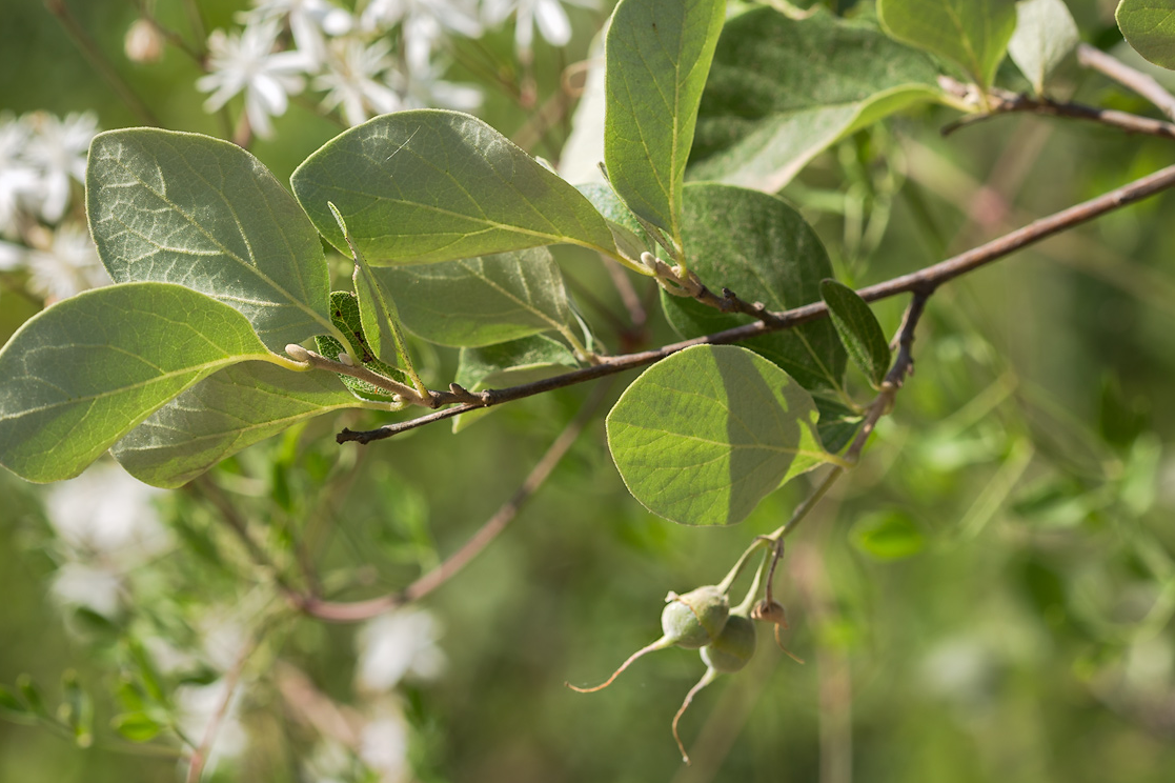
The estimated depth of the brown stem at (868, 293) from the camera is 21.3 cm.
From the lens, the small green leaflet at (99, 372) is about 17.3 cm away.
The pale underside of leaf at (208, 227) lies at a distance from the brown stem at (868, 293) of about 10.0 cm.
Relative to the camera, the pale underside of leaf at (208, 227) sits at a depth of 18.3 cm.
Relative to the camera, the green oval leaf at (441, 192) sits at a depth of 18.1 cm.
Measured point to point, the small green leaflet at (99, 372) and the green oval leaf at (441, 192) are 4.9 cm apart.
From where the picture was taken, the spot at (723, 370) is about 18.7 cm away.
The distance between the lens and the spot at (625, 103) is 18.3 cm.
